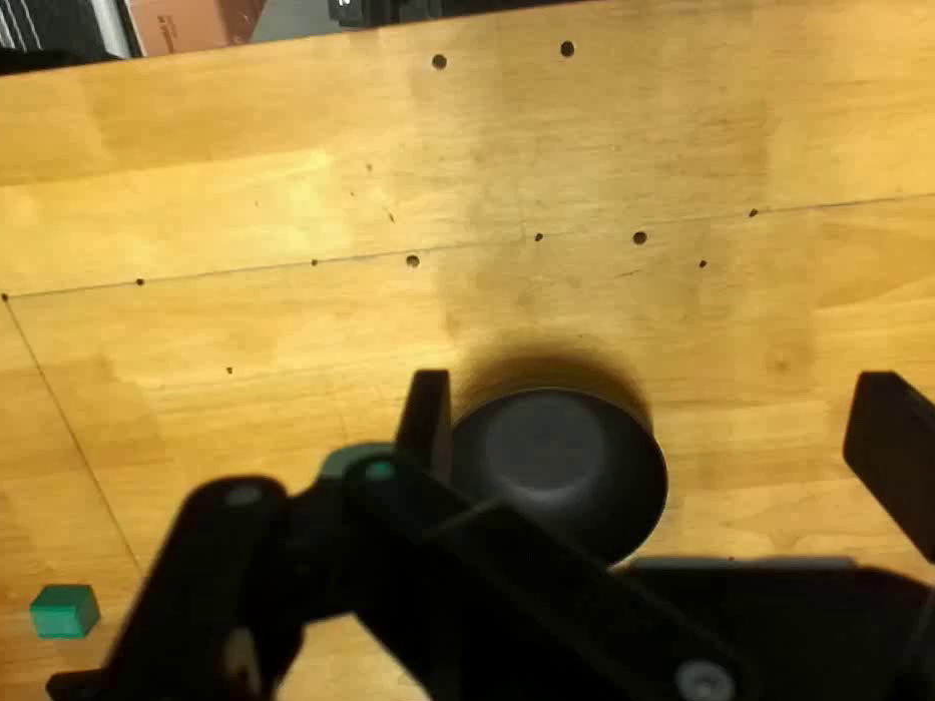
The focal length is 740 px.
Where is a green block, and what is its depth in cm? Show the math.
Pixel: (65, 609)
Edge pixels: (64, 585), (64, 637)
Size in pixels = 637 − 585 = 52 px
Physical size ≈ 4.6 cm
Depth = focal length × physical size ÷ size in pixels = 740 × 4.6 ÷ 52 = 65.5 cm
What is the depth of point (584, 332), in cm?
55.8
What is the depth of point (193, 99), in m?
0.496
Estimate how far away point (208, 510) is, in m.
0.102
